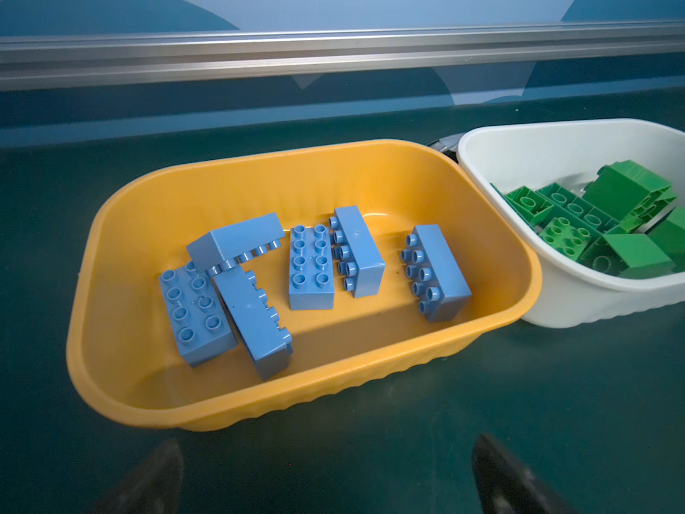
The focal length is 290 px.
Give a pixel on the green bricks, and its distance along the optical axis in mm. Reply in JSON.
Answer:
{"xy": [632, 256], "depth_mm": 222}

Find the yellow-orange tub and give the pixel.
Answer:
(232,411)

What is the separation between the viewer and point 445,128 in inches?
15.90

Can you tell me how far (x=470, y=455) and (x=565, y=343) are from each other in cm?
11.2

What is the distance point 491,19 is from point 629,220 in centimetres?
27.7

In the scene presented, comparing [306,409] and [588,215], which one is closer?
[306,409]

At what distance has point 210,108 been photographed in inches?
13.83

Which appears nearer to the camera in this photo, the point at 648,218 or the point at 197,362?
the point at 197,362

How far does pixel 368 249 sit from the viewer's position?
0.684ft

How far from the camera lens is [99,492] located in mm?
130

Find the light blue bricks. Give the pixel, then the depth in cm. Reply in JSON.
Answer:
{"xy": [311, 267], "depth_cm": 20.6}

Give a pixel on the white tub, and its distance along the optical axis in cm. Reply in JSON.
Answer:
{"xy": [588, 306], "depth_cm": 18.1}

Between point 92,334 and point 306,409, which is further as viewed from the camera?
point 306,409

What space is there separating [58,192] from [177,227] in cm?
15.9

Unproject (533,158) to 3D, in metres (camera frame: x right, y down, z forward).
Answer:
(0.171, -0.081, 0.279)

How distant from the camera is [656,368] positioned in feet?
0.690

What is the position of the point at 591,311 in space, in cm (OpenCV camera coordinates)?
(15.3, 3.2, 18.6)

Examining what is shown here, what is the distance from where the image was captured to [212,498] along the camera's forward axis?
0.135m

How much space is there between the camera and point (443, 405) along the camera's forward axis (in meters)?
0.177

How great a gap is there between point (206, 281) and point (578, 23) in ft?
1.721

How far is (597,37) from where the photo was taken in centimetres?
41.2
